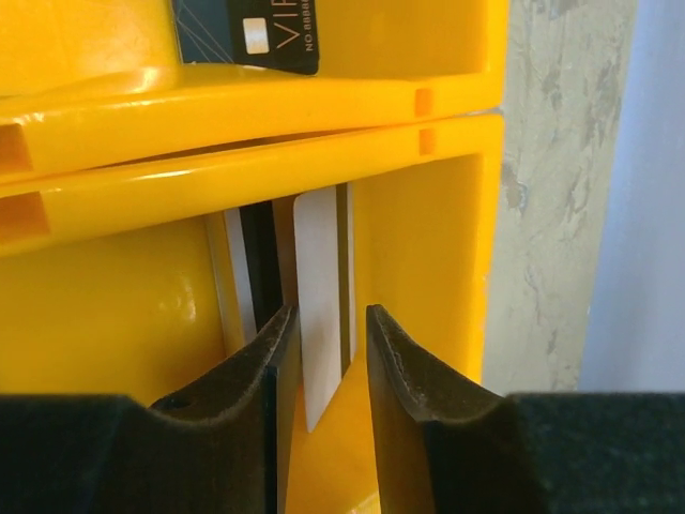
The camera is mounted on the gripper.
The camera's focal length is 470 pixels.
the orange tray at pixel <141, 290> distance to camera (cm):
16
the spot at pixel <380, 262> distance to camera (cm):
18
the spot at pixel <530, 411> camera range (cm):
3
